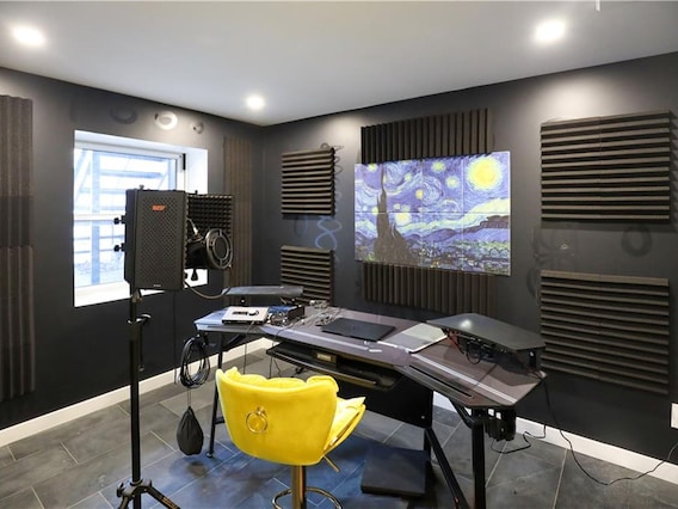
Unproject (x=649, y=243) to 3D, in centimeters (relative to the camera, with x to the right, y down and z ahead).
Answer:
(180, -7, 228)

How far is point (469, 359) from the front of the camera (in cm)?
187

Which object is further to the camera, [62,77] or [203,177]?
[203,177]

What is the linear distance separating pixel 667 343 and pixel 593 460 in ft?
2.78

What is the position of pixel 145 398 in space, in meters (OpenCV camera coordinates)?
(-1.58, 1.17, 3.16)

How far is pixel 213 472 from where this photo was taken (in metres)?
2.27

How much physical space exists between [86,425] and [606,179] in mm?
3794

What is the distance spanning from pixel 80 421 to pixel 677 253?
4.00 metres

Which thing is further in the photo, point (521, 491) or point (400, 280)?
point (400, 280)

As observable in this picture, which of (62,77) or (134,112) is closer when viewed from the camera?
(62,77)

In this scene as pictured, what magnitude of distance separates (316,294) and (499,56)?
2437 millimetres

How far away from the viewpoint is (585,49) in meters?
2.18

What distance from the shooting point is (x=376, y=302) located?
3.43 metres

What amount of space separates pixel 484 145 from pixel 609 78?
2.56 feet

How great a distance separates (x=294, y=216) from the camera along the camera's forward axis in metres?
3.97

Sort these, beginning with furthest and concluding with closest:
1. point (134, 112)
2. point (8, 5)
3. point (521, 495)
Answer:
point (134, 112), point (521, 495), point (8, 5)

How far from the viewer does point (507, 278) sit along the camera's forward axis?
2762 mm

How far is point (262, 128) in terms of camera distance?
4.17m

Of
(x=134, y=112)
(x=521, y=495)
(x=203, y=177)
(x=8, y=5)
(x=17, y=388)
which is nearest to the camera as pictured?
(x=8, y=5)

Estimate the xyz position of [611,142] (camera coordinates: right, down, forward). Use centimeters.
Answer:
(162, -66, 234)

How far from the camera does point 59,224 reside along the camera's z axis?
8.95 ft

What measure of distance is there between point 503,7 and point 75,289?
11.2 feet

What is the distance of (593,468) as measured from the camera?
2.36 metres
